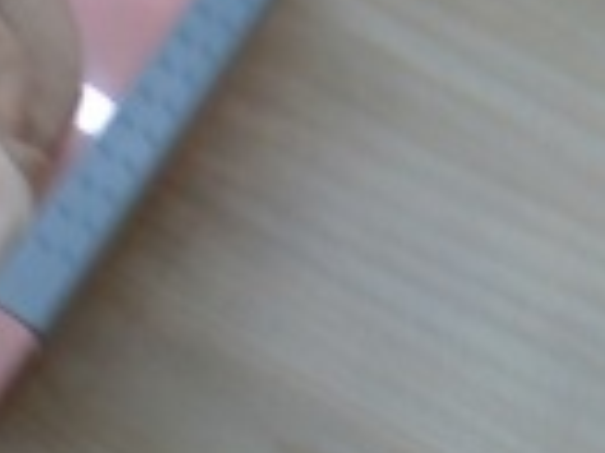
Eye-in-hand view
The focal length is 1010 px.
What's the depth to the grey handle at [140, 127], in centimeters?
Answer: Close to 16.1 centimeters.
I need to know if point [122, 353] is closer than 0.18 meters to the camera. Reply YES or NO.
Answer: NO
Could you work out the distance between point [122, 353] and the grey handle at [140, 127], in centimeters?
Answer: That's roughly 8.5 centimeters.
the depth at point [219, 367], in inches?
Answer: Looks like 9.2 inches.
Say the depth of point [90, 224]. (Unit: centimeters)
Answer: About 15.5 centimeters from the camera.
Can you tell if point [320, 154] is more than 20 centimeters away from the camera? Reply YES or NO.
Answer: YES
